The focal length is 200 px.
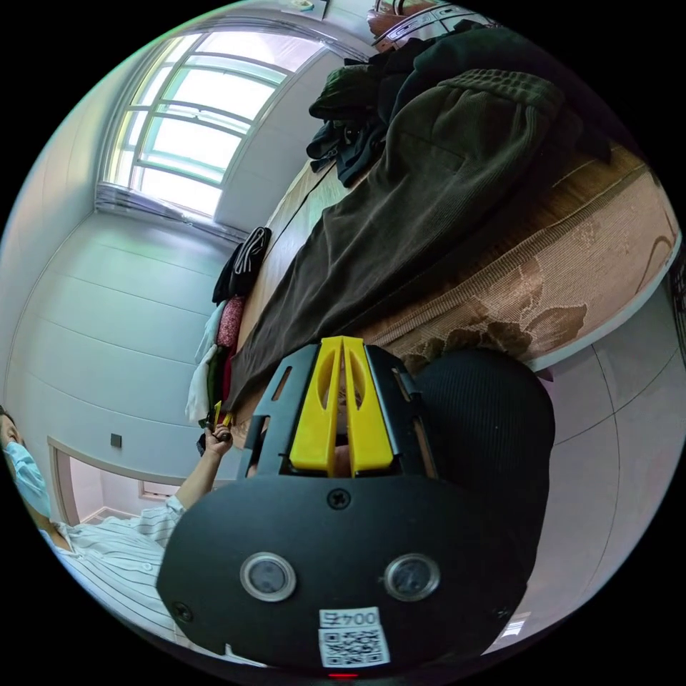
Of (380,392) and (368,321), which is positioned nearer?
(380,392)

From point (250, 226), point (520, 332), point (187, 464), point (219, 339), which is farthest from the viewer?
point (250, 226)

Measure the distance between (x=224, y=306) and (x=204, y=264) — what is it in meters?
1.769

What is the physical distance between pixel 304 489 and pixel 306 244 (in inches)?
20.67

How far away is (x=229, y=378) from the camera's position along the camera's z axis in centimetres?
98.0

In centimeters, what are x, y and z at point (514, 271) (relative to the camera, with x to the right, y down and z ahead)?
(15.6, -7.3, 13.7)

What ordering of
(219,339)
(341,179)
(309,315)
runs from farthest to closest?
(219,339) > (341,179) > (309,315)

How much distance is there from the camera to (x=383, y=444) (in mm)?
66

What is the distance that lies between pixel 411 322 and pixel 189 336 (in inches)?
97.92

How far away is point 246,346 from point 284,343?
1.479ft

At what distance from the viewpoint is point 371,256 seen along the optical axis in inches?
10.19

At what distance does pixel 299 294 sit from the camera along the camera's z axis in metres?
0.432

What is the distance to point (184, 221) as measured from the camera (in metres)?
1.872

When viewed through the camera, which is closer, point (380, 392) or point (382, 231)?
point (380, 392)

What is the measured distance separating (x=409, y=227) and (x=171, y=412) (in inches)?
94.66

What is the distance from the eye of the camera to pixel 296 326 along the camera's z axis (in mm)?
377

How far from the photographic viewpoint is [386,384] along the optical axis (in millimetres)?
88

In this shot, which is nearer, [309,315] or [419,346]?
[419,346]

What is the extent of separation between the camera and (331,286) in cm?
31.6

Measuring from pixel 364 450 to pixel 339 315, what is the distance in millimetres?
227

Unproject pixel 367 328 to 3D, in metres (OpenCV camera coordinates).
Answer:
(0.029, -0.028, 0.260)

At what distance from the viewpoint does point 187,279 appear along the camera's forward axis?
2.006 metres

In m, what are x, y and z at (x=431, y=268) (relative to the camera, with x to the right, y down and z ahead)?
(0.086, -0.081, 0.178)
